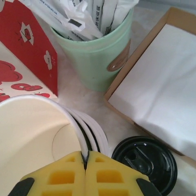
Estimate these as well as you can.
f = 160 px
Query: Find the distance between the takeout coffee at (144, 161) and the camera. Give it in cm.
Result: 25.8 cm.
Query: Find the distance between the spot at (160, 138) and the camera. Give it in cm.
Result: 26.3 cm.
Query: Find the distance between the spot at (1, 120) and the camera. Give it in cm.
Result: 10.9 cm.
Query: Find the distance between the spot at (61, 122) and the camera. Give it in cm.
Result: 15.9 cm.
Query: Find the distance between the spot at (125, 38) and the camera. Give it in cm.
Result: 20.8 cm.
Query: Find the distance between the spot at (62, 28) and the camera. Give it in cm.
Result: 18.9 cm.
